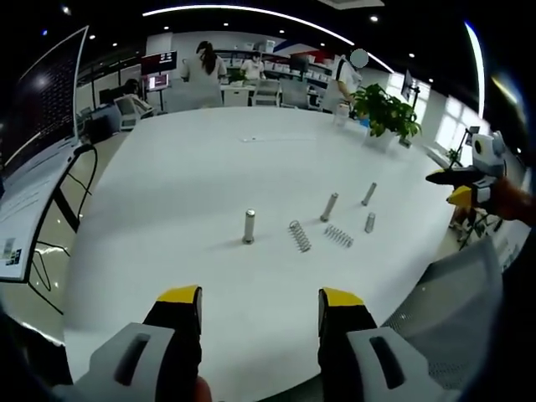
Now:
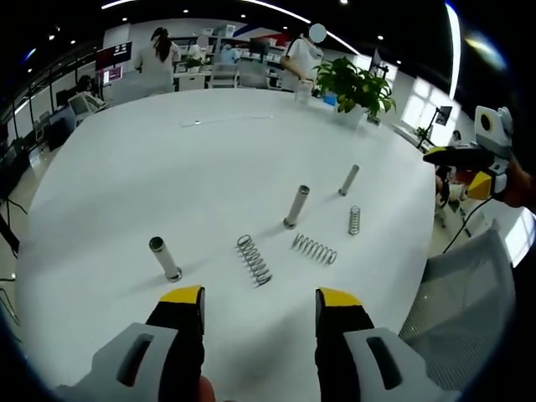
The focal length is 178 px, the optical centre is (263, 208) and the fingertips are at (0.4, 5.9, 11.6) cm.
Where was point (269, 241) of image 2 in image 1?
[308, 228]
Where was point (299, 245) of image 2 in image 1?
[329, 233]
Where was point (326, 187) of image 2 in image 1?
[353, 196]
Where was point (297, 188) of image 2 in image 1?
[330, 194]
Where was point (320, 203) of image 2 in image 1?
[346, 208]
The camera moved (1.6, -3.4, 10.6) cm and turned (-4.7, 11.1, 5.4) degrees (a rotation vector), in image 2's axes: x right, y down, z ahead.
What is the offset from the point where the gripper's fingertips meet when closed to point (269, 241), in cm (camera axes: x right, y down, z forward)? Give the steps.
Same point in image 1: (308, 228)
Lens distortion: small
Corrected for the turn = (308, 228) rotated by (4.7, -11.1, -5.4) degrees = (273, 210)
Disparity in y = 210 - 241 = -31 px
Pixels from centre = 210 - 208 = 2 px
Depth = (focal length · move down - pixels from centre · move ahead) / disparity = (178 · (-3.4) - 2 · 10.6) / (-31) = (-605.2 - 21.2) / (-31) = -626.4 / (-31) = 20.2 cm
Right of the camera = (x - centre x) · depth / focal length = (269 - 263) · 20.2 / 178 = 0.7 cm
Down from the camera = (y - centre y) · depth / focal length = (241 - 208) · 20.2 / 178 = 3.7 cm
Offset = (right, down, depth) - fingertips = (0.7, 3.7, 20.2) - (0.4, 5.9, 11.6) = (0.3, -2.2, 8.6) cm
Between the fingers? no
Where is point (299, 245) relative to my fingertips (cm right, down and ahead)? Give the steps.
Same point in image 1: (329, 233)
Lens distortion: small
Corrected for the turn = (329, 233) rotated by (4.7, -11.1, -5.4) degrees = (293, 213)
Disparity in y = 213 - 245 = -32 px
Pixels from centre = 213 - 208 = 5 px
Depth = (focal length · move down - pixels from centre · move ahead) / disparity = (178 · (-3.4) - 5 · 10.6) / (-32) = (-605.2 - 53) / (-32) = -658.2 / (-32) = 20.6 cm
Right of the camera = (x - centre x) · depth / focal length = (299 - 263) · 20.6 / 178 = 4.2 cm
Down from the camera = (y - centre y) · depth / focal length = (245 - 208) · 20.6 / 178 = 4.3 cm
Offset = (right, down, depth) - fingertips = (4.2, 4.3, 20.6) - (0.4, 5.9, 11.6) = (3.8, -1.6, 9.0) cm
Between the fingers? no
